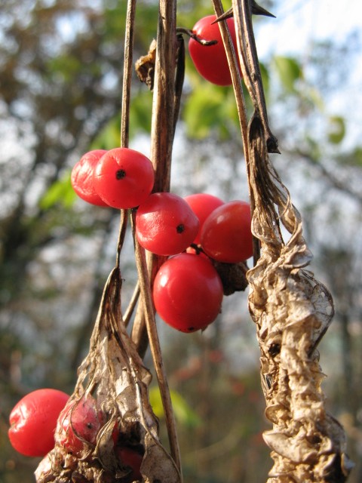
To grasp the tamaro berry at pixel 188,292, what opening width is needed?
Maybe 0.011 m.

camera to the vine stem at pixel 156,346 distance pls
0.104 m, roughly.

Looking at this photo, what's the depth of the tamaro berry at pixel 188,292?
Roughly 0.114 m from the viewpoint.

